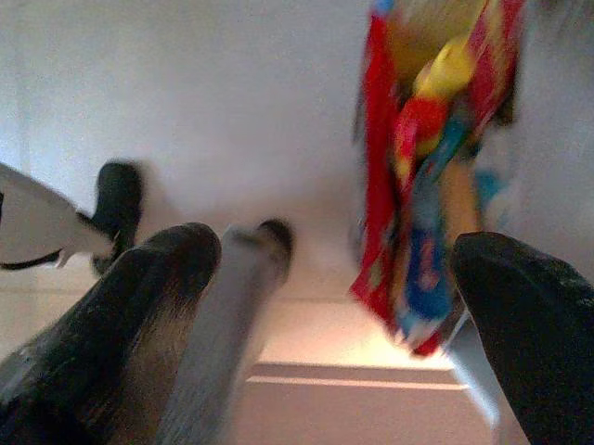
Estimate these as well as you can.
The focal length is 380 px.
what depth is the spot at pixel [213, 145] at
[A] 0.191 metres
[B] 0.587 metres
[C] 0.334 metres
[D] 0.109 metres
[B] 0.587 metres

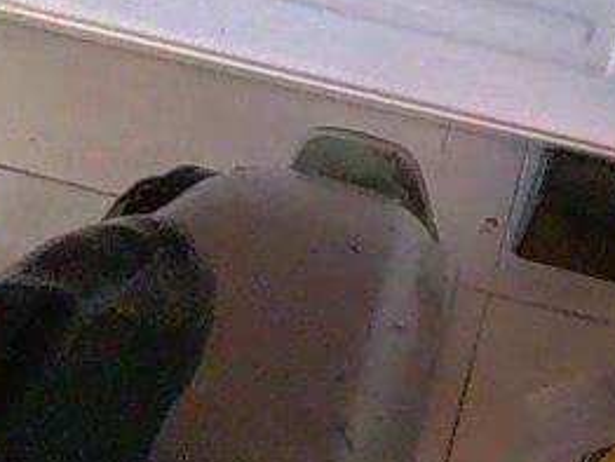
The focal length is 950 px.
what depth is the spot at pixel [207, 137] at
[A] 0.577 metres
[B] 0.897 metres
[A] 0.577 metres

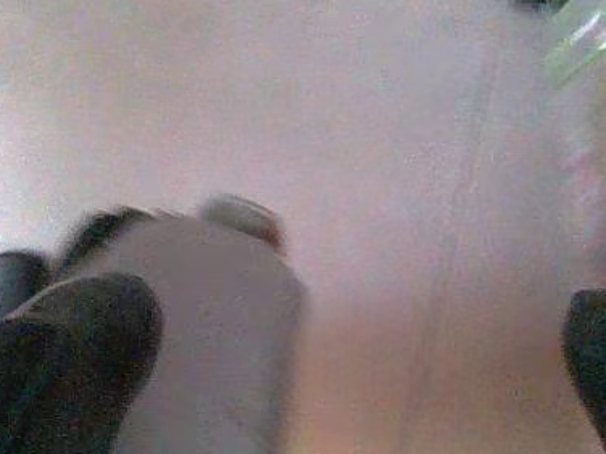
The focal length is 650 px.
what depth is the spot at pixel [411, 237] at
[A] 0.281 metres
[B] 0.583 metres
[B] 0.583 metres

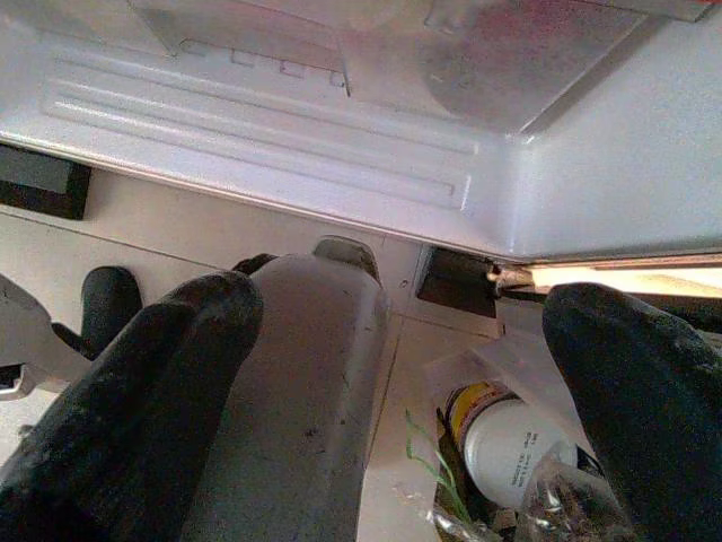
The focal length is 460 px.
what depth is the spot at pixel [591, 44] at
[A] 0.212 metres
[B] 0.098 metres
[A] 0.212 metres

